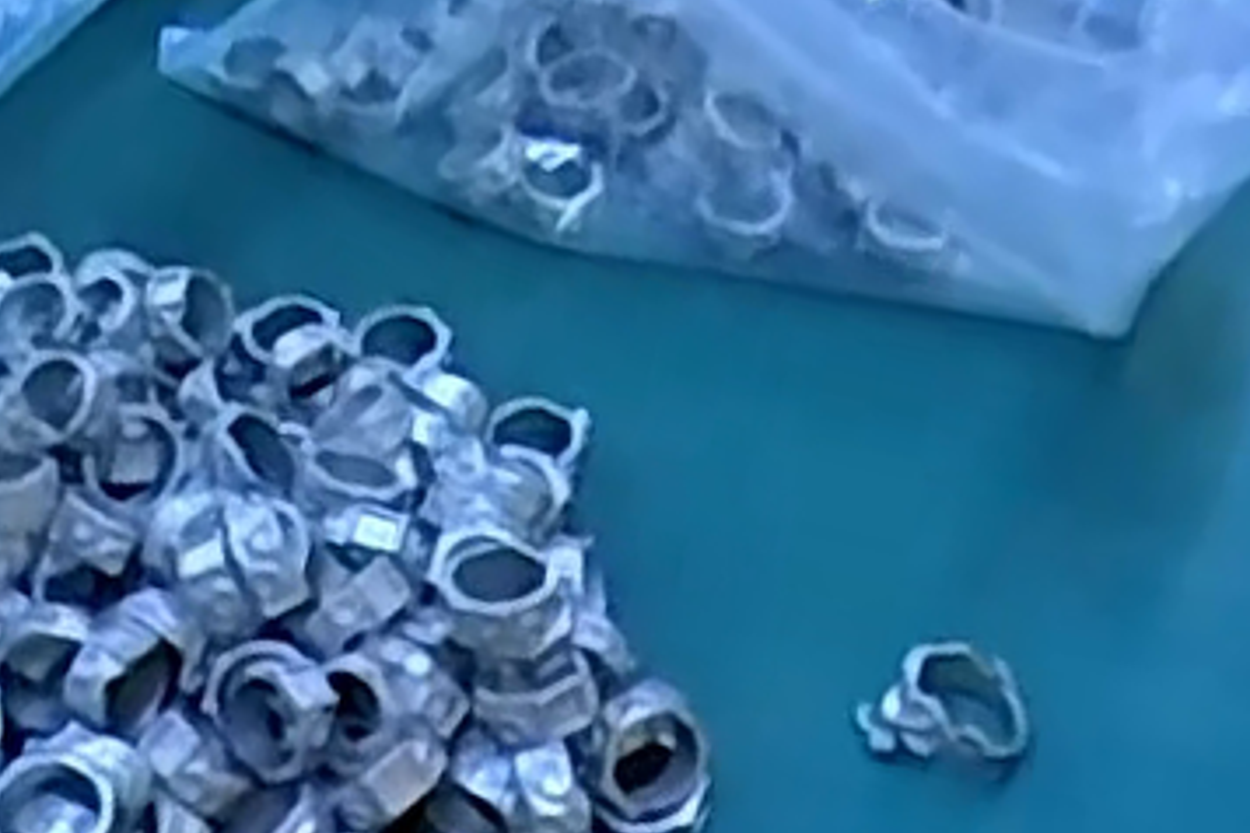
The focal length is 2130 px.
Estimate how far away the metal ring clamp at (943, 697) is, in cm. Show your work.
Edge pixels: (854, 716), (1029, 716)
Real size ≈ 3.2 cm
Size in pixels = 1029 − 854 = 175 px
Distance = focal length × real size / size in pixels = 2130 × 3.2 / 175 = 38.9 cm
